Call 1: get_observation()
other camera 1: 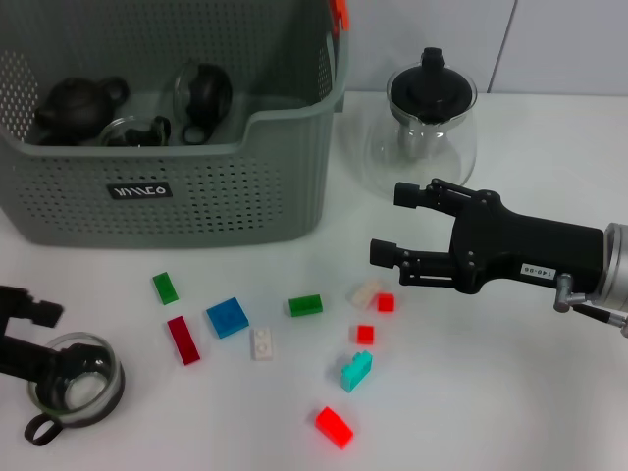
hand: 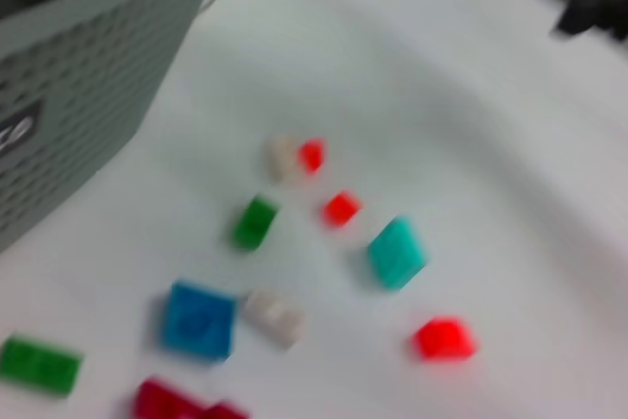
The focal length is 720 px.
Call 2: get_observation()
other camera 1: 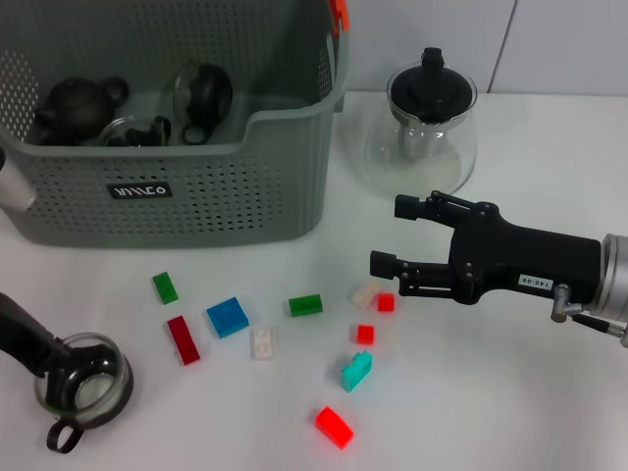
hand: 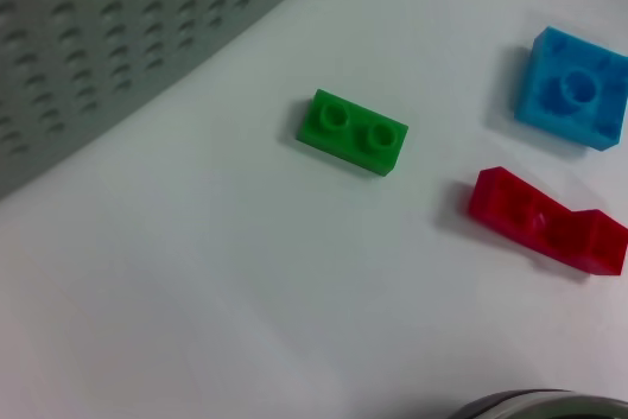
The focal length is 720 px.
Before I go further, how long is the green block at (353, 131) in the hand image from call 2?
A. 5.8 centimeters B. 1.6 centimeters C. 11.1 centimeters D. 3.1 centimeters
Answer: D. 3.1 centimeters
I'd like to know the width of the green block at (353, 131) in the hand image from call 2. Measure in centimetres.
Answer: 1.8 centimeters
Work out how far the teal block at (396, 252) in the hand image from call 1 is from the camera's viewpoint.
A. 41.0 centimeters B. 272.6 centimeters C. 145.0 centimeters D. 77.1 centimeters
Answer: A. 41.0 centimeters
